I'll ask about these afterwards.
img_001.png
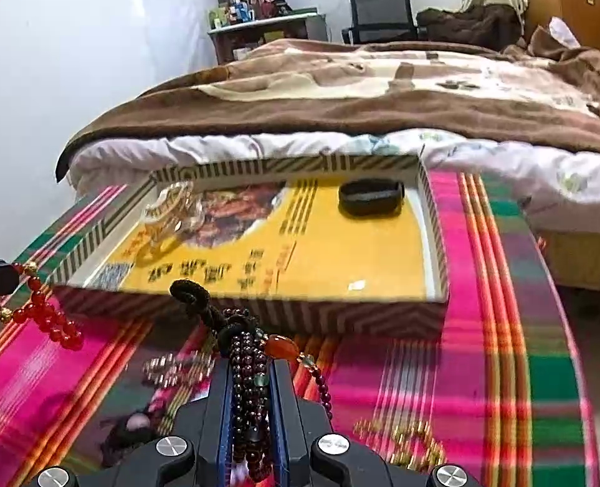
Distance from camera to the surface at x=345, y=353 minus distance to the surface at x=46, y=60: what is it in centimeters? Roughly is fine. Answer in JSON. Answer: {"estimate_cm": -101}
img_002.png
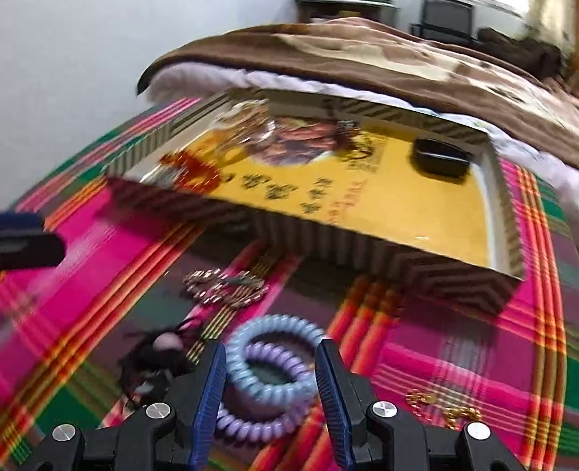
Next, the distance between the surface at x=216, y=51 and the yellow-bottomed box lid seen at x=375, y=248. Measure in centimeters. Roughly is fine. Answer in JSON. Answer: {"estimate_cm": 83}
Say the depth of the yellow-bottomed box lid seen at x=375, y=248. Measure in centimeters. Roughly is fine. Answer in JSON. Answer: {"estimate_cm": 18}
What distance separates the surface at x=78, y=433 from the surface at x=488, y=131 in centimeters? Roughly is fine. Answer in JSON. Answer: {"estimate_cm": 67}
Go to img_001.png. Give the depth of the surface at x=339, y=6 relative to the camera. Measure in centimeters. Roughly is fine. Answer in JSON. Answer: {"estimate_cm": 245}
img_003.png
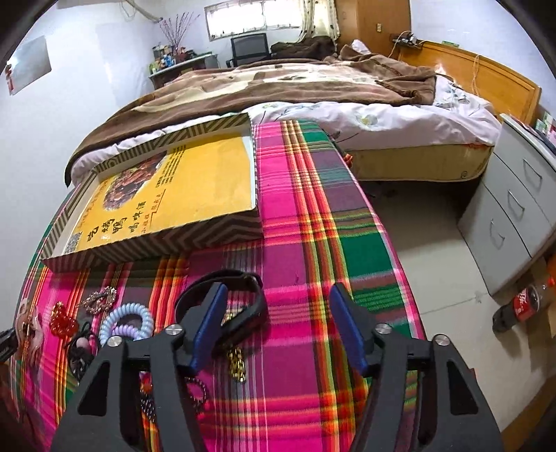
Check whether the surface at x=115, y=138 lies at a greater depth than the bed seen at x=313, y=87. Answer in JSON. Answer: {"estimate": false}
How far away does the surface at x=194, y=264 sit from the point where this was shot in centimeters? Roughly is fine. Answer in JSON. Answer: {"estimate_cm": 17}
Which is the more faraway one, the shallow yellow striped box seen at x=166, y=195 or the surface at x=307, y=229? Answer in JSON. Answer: {"estimate": "shallow yellow striped box seen at x=166, y=195"}
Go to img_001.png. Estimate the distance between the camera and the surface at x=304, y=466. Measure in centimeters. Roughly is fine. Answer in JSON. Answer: {"estimate_cm": 7}
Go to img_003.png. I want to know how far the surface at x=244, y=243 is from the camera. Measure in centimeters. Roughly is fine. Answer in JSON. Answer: {"estimate_cm": 18}
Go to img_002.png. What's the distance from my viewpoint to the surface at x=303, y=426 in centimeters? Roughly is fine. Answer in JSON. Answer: {"estimate_cm": 13}
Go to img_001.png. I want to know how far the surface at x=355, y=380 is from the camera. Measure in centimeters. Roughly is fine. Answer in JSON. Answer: {"estimate_cm": 22}
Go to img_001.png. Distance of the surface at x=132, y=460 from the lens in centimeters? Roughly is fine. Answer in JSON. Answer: {"estimate_cm": 6}
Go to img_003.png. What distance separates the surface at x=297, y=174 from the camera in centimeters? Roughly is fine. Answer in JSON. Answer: {"estimate_cm": 23}
